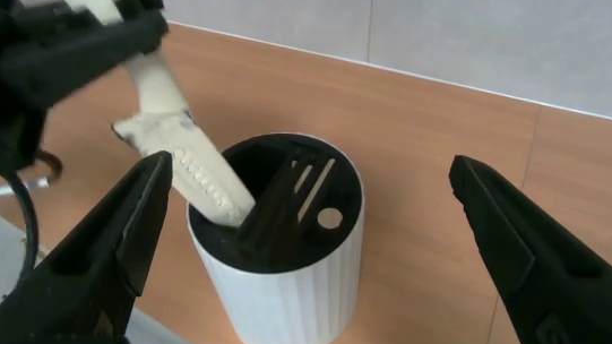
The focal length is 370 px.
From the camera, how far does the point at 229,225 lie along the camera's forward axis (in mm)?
301

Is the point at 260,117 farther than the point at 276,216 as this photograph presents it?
Yes

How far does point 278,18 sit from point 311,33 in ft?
0.259

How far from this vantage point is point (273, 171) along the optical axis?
12.96 inches

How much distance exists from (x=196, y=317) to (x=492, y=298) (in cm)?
35.8

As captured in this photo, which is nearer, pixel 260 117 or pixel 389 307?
pixel 389 307

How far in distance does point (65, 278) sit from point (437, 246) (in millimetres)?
488

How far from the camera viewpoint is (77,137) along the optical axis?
71.2 cm

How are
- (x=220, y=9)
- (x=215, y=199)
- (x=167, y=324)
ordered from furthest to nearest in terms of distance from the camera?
(x=220, y=9) → (x=167, y=324) → (x=215, y=199)

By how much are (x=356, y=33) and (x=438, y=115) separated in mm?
219

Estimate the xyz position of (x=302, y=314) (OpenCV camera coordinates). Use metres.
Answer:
(-0.003, 0.127, 0.330)

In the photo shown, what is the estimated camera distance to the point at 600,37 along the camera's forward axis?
1.767 feet

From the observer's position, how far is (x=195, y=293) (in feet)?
1.541

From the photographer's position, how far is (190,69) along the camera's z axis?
81.2 centimetres

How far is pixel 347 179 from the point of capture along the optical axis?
1.047 feet

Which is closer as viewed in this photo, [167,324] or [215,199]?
[215,199]

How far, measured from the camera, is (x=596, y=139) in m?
0.609

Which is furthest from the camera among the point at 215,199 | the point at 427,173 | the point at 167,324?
the point at 427,173

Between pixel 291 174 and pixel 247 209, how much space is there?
0.047 metres

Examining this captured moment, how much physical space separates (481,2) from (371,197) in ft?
1.120

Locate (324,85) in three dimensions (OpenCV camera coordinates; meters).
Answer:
(0.036, -0.176, 0.759)

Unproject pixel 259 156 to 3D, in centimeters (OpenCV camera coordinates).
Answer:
(-4.1, -1.3, 32.8)

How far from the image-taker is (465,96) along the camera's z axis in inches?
26.63
